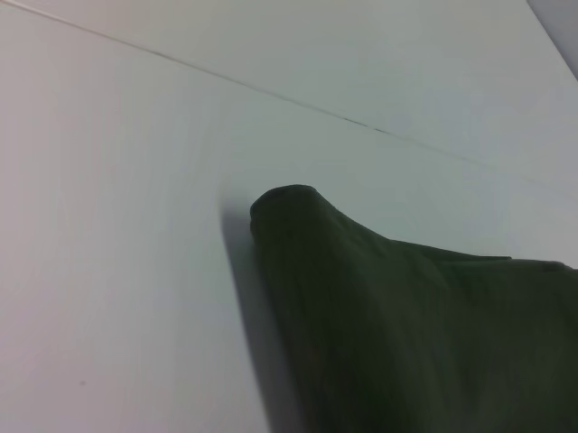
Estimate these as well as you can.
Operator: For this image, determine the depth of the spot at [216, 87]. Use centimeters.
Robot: 32.3 centimeters
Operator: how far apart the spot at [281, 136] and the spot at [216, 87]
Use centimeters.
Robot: 4.8 centimeters
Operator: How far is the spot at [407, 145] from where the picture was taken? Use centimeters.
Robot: 42.6 centimeters
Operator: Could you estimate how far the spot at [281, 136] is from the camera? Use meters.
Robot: 0.335 meters
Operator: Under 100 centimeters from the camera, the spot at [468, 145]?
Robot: Yes
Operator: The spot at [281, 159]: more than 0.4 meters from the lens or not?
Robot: No
